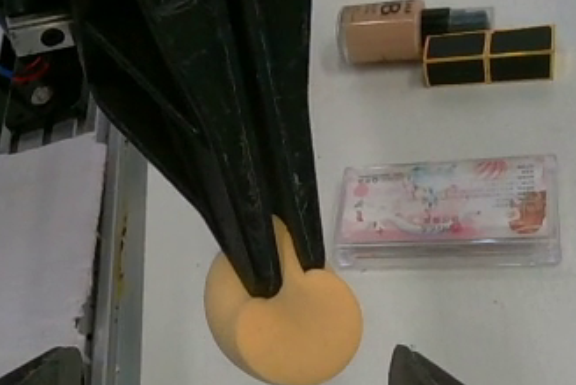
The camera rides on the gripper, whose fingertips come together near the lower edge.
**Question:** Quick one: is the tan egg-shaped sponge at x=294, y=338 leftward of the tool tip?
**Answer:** No

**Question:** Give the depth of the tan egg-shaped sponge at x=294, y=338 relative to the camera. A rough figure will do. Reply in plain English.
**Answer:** The tan egg-shaped sponge at x=294, y=338 lies at roughly 6 inches from the camera.

